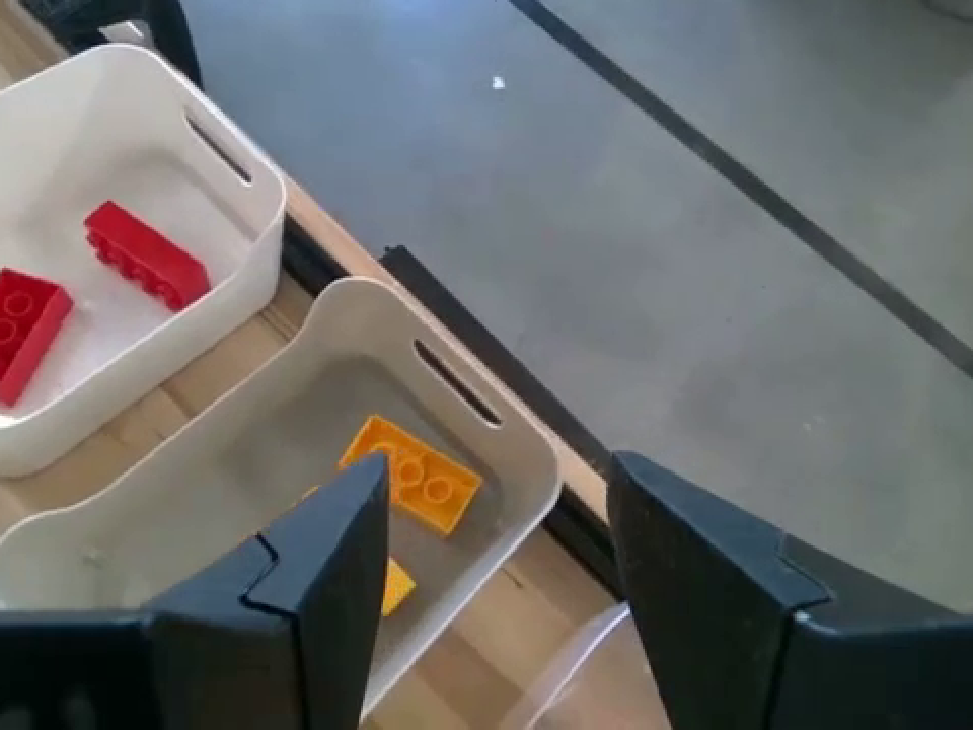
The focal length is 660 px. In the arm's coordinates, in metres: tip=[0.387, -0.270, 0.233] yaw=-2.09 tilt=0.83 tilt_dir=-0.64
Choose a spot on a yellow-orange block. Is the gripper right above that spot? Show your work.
Yellow-orange block: at (402, 585)
Spot straight below the gripper: (402, 618)
Error right in the image ≈ -0.002 m
Error up in the image ≈ 0.013 m
Image right, in the arm's axes = (cos(yaw), sin(yaw)) = (cos(-2.09), sin(-2.09)) = (-0.496, -0.868)
Image up, in the arm's axes = (-sin(yaw), cos(yaw)) = (0.868, -0.496)
Move = error right × image right + error up × image up = -0.002 × (-0.496, -0.868) + 0.013 × (0.868, -0.496) = (0.012, -0.005) m
New position = tip + move = (0.387, -0.270) + (0.012, -0.005) = (0.399, -0.275) m
Length of the move = √(0.012² + (-0.005)²) = 0.013 m
Lined up (within 0.02 m)? 0.013 < 0.02, so yes
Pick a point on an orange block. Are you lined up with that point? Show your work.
Orange block: at (434, 483)
Spot straight below the gripper: (402, 618)
Error right in the image ≈ 0.014 m
Error up in the image ≈ 0.064 m
Image right, in the arm's axes = (cos(yaw), sin(yaw)) = (cos(-2.09), sin(-2.09)) = (-0.496, -0.868)
Image up, in the arm's axes = (-sin(yaw), cos(yaw)) = (0.868, -0.496)
Move = error right × image right + error up × image up = 0.014 × (-0.496, -0.868) + 0.064 × (0.868, -0.496) = (0.049, -0.044) m
New position = tip + move = (0.387, -0.270) + (0.049, -0.044) = (0.436, -0.314) m
Length of the move = √(0.049² + (-0.044)²) = 0.066 m
Lined up (within 0.02 m)? 0.066 ≥ 0.02, so no
